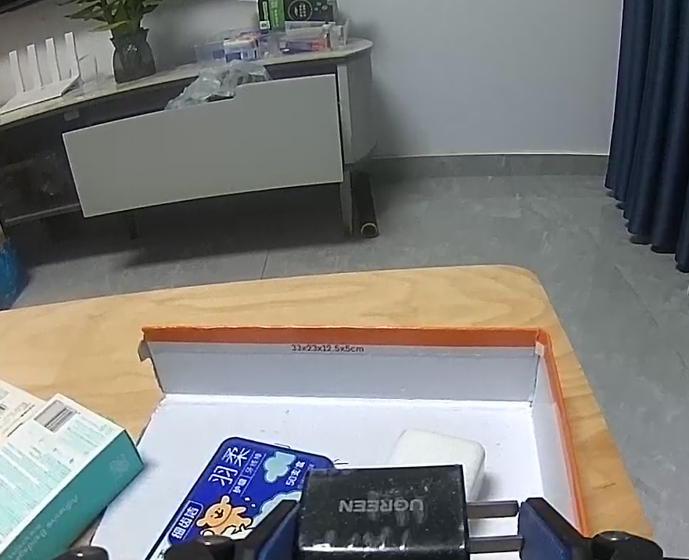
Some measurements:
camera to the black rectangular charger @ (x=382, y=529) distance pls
11.4 centimetres

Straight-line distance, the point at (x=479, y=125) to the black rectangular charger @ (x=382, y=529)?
151.2 centimetres

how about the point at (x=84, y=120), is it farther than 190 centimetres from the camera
no

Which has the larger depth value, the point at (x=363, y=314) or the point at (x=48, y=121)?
the point at (x=48, y=121)

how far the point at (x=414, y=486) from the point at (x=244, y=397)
20.1 centimetres

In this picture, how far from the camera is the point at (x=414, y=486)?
12.3 centimetres

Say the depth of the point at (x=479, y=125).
150.8 centimetres

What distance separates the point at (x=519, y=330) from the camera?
27.2 centimetres

